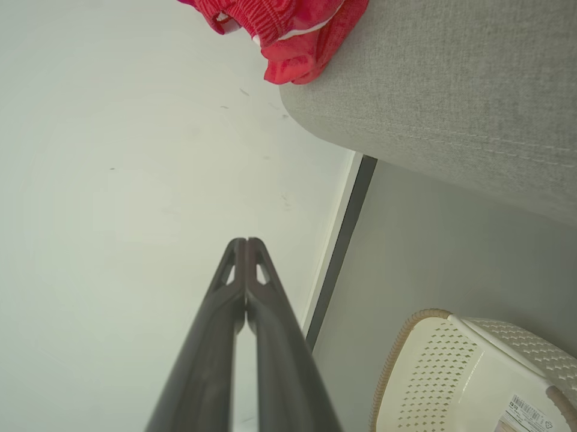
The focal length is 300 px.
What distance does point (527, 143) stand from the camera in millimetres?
151

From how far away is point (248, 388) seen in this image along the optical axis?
35.88 inches

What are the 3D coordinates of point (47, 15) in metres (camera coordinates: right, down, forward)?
(-0.396, -0.334, 0.444)

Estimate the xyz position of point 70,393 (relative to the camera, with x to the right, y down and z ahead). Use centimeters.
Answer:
(-64.4, 52.7, 74.1)

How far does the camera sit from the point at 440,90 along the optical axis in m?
0.182

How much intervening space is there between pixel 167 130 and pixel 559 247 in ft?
2.147

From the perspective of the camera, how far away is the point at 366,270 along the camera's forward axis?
2.424 ft

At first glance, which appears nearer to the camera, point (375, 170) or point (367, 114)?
point (367, 114)

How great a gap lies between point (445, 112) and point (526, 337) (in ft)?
1.183

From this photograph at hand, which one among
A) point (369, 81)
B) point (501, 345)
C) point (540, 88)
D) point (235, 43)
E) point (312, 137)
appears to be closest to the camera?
point (540, 88)

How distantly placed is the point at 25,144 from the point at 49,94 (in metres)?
0.107

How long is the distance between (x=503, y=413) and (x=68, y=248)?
0.855 m

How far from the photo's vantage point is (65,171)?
21.18 inches

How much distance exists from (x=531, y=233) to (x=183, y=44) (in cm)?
63.5

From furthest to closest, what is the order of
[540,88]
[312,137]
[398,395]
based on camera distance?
[312,137]
[398,395]
[540,88]

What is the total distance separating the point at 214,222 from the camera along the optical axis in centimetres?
67.6

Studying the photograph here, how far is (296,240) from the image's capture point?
29.90 inches

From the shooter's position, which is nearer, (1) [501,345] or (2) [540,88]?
(2) [540,88]

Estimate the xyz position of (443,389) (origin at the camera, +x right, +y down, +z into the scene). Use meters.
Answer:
(0.261, 0.292, 0.484)

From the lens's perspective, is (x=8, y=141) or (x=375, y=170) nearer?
(x=8, y=141)

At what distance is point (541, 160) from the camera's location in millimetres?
151

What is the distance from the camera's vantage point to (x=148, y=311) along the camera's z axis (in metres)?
0.715

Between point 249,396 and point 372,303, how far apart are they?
22.47 inches
